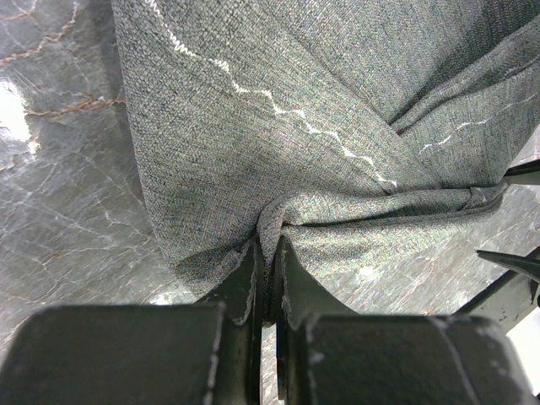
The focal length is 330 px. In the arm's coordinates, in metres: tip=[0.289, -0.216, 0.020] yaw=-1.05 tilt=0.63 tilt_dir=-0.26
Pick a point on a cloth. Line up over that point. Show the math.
Cloth: at (357, 130)
Spot straight below the gripper: (261, 234)
Offset right in the image ≈ 0.049 m
Offset up in the image ≈ 0.046 m
Image right, in the arm's axes = (cos(yaw), sin(yaw)) = (cos(-1.05), sin(-1.05)) = (0.498, -0.867)
Image up, in the arm's axes = (-sin(yaw), cos(yaw)) = (0.867, 0.498)
Move = offset right · image right + offset up · image up = 0.049 · (0.498, -0.867) + 0.046 · (0.867, 0.498) = (0.064, -0.020) m
Goal = tip + move = (0.289, -0.216) + (0.064, -0.020) = (0.353, -0.236) m
Length of the move = √(0.064² + (-0.020)²) = 0.067 m
Lined up already (within 0.02 m)? 0.067 ≥ 0.02, so no
